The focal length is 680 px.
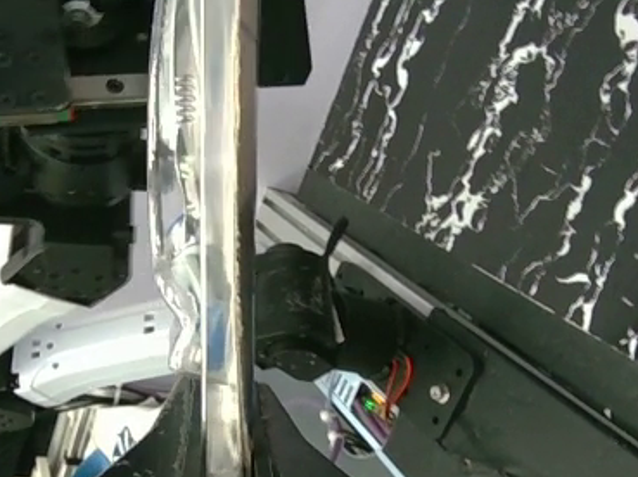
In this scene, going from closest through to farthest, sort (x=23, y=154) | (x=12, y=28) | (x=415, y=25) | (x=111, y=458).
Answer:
1. (x=12, y=28)
2. (x=23, y=154)
3. (x=415, y=25)
4. (x=111, y=458)

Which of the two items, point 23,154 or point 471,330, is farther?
point 471,330

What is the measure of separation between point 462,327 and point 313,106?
35.8cm

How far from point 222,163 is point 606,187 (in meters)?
0.379

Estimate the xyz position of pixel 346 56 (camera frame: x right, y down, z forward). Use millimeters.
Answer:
(27, -191, 746)

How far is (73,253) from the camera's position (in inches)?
13.21

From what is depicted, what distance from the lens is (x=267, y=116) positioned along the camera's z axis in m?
0.773

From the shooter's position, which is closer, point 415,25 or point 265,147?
point 415,25

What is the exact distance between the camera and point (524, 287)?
472 mm

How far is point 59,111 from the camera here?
0.212 meters

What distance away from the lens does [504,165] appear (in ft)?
1.692

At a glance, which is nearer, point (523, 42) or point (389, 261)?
point (523, 42)

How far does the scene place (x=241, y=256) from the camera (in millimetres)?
115

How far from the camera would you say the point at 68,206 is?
322mm

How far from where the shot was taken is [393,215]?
0.608 meters

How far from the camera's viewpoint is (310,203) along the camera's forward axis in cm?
74.4

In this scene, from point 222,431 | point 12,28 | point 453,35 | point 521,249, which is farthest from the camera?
point 453,35

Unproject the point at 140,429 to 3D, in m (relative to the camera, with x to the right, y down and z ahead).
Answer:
(-0.192, 0.206, 0.700)

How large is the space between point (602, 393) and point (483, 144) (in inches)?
8.16

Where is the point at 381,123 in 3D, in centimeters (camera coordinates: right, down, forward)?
(5.6, -10.6, 65.7)

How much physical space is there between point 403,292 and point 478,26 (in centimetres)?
22.0

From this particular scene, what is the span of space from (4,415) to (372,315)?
11.99 inches

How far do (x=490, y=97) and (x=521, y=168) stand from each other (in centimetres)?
7.4
